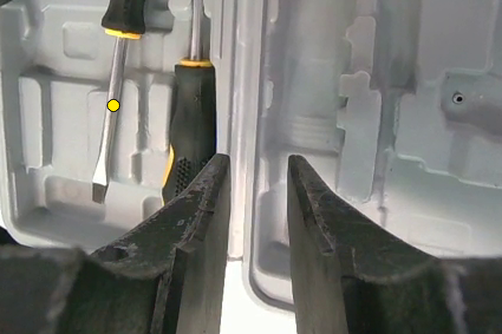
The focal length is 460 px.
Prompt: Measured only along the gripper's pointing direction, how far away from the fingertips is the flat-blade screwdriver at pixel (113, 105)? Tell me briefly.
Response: That'd be 4.5cm.

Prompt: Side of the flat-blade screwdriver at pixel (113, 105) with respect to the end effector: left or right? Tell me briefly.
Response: Confirmed: left.

